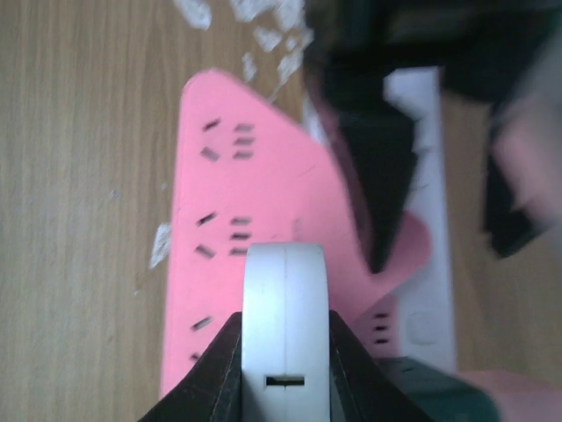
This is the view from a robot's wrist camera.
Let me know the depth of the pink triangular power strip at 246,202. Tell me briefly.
Somewhere near 147 millimeters.
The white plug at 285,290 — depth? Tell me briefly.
Looks like 68 millimeters.
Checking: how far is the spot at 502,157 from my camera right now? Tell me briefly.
Roughly 138 millimeters from the viewpoint.
